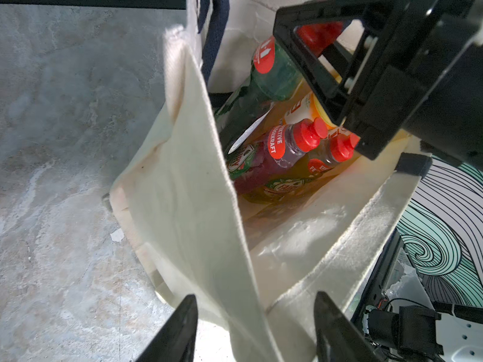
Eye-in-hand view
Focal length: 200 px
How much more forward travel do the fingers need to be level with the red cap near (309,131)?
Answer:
Around 15.1cm
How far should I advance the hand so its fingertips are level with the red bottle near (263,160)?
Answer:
Around 18.0cm
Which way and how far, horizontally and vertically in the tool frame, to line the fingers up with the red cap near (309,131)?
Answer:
5.8cm right, 3.9cm up
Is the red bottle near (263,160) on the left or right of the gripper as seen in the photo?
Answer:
Right
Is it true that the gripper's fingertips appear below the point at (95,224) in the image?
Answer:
Yes
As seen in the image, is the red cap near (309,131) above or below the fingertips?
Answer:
Above
